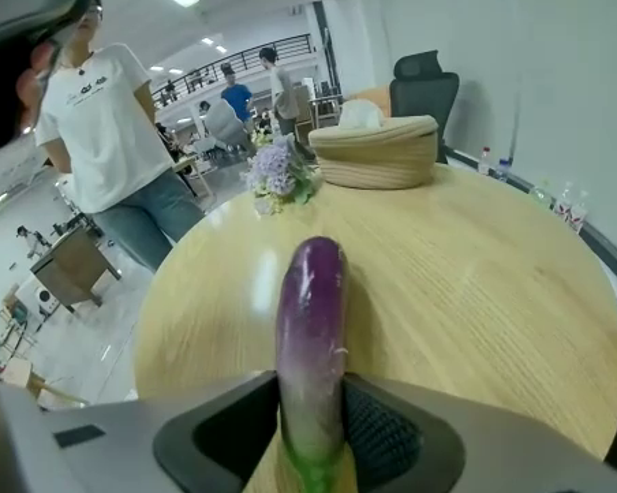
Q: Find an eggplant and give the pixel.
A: 313,321
